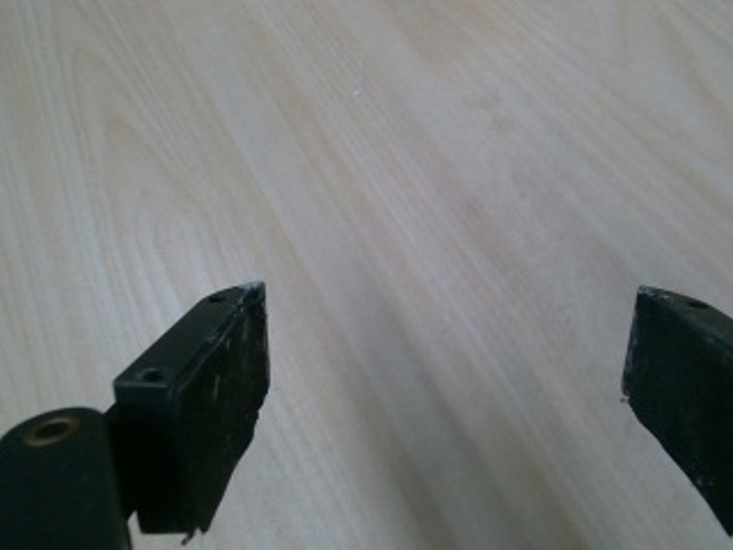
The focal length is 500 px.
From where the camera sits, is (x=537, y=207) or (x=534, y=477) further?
(x=537, y=207)

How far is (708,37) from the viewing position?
0.519 ft

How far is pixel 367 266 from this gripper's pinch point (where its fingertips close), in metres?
0.05

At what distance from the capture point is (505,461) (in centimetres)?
12.9

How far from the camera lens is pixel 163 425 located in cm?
6.5

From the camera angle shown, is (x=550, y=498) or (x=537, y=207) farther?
(x=537, y=207)

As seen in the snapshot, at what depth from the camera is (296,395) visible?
14.7 cm

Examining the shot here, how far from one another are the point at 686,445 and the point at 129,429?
8.3 centimetres

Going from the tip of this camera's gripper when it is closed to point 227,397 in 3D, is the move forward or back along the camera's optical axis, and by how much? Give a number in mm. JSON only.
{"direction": "back", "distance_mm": 32}

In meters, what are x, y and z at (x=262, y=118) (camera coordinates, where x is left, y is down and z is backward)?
(0.037, -0.057, -0.182)

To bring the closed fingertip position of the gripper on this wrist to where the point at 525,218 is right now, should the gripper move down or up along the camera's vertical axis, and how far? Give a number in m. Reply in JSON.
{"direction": "up", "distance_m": 0.024}

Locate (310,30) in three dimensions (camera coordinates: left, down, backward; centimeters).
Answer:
(2.1, -9.4, -19.2)

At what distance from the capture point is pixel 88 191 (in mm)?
186

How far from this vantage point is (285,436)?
0.14 m

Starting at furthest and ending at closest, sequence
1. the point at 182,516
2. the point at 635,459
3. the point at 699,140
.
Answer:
1. the point at 699,140
2. the point at 635,459
3. the point at 182,516

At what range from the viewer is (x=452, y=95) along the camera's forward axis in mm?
170

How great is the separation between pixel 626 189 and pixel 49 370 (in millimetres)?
190

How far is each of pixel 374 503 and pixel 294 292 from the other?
0.215ft

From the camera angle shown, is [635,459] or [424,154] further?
[424,154]

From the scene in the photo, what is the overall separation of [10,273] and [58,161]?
45mm

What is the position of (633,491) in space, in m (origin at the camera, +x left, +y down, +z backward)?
(-0.067, 0.055, -0.121)

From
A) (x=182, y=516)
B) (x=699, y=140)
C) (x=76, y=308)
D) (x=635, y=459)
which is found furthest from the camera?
(x=76, y=308)

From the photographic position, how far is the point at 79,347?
16.6 centimetres

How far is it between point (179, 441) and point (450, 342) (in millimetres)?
90

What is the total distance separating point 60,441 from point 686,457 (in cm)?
9.0

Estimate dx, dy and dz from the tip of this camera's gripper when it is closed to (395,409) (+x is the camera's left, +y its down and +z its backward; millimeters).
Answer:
(8, 31, -28)

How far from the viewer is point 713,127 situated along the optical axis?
148mm
